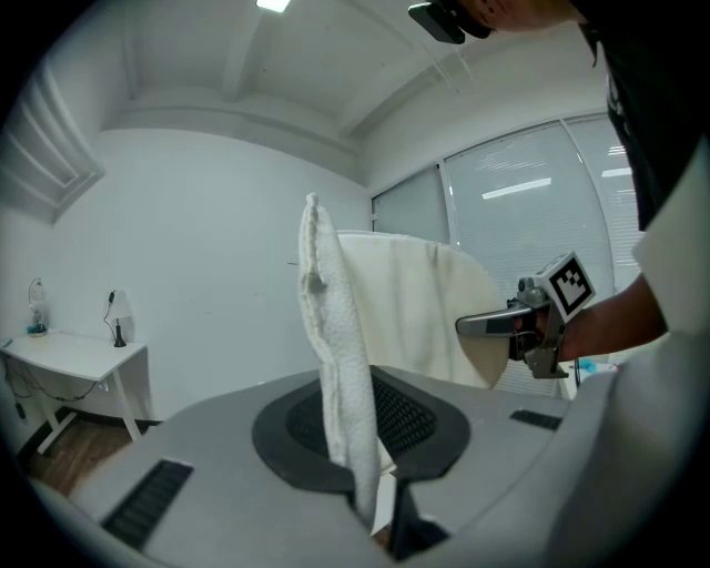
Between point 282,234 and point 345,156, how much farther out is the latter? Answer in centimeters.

About 77 centimeters.

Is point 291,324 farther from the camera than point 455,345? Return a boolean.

True

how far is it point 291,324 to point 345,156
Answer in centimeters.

About 248 centimeters.

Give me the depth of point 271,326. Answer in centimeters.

About 134 centimeters.

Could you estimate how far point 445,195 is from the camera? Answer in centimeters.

About 132 centimeters.

